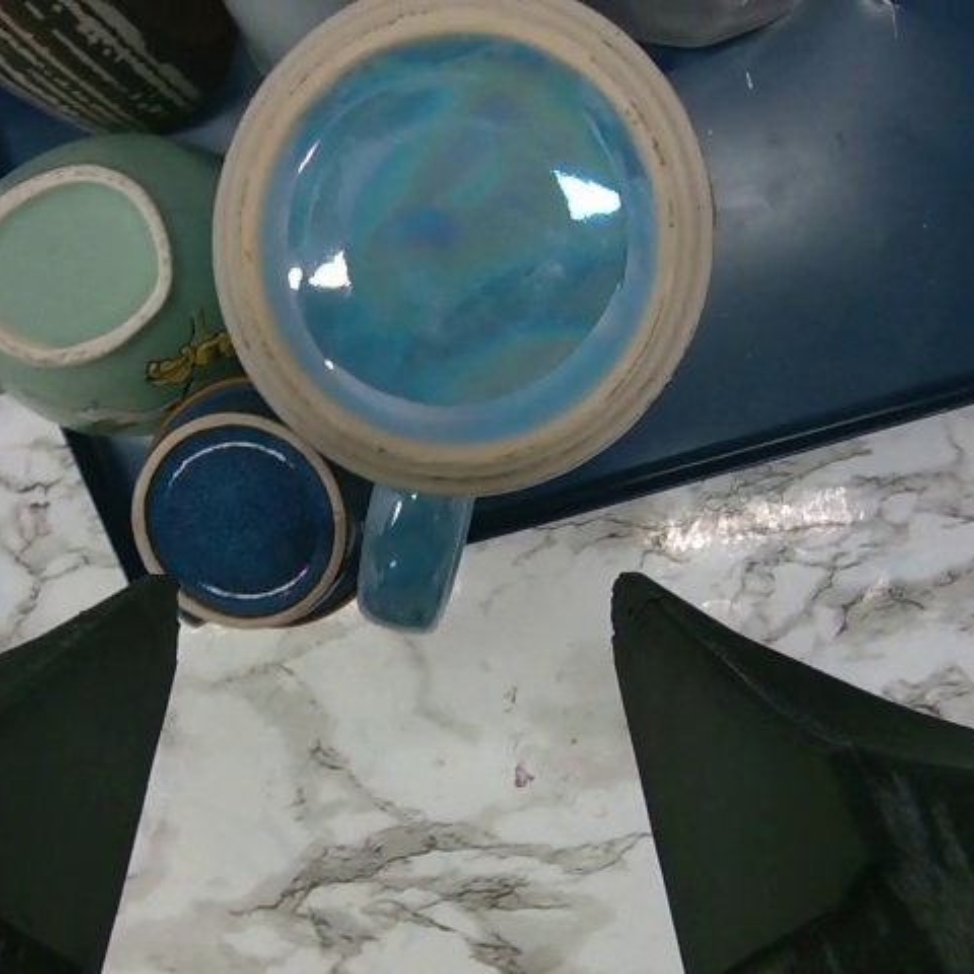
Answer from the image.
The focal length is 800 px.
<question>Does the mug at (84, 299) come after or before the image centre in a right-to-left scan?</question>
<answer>After.</answer>
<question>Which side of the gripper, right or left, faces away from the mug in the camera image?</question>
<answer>Right.</answer>
